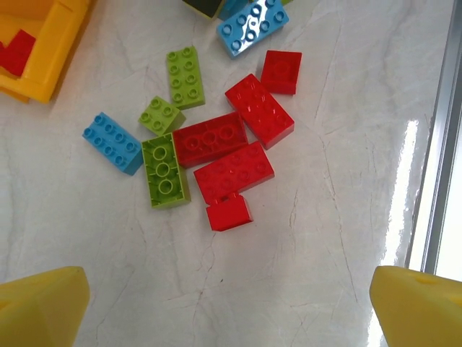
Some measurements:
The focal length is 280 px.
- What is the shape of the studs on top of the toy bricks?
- The studs are round.
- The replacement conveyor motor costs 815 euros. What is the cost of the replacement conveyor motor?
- The replacement conveyor motor costs 815 euros.
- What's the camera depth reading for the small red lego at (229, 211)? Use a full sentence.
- The depth of the small red lego at (229, 211) is 9 in.
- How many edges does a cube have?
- A cube has twelve edges.
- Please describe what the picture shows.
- The picture shows red, green and blue toy building bricks scattered on a pale, marbled surface, with part of an orange container at the upper left and yellow gripper fingers at the lower corners.
